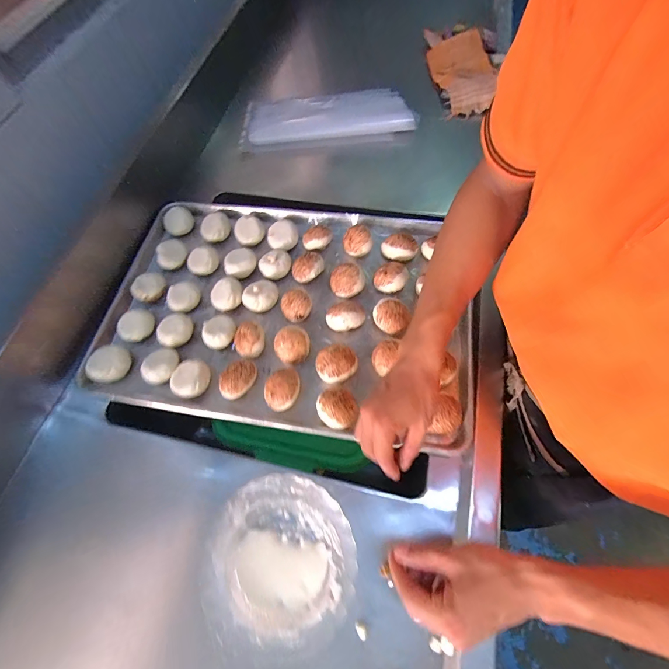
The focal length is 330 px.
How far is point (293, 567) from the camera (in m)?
0.403
